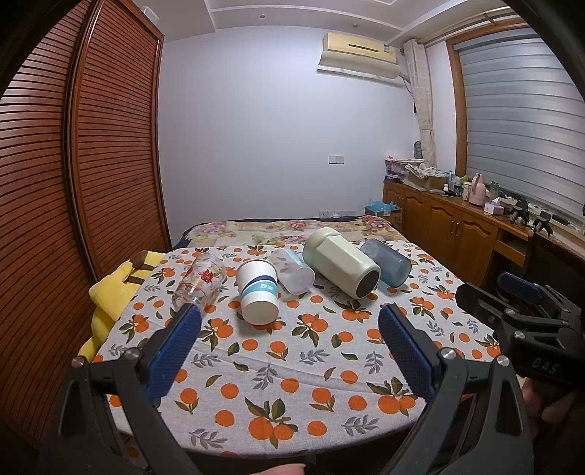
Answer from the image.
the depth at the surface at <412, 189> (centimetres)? approximately 186.1 cm
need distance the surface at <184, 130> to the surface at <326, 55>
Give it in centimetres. approximately 162.4 cm
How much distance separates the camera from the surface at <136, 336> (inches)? approximately 10.1 in
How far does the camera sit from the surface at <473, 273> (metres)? approximately 1.176 m
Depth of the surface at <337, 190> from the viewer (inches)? approximately 93.9 in
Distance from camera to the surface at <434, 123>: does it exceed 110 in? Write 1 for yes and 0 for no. 0
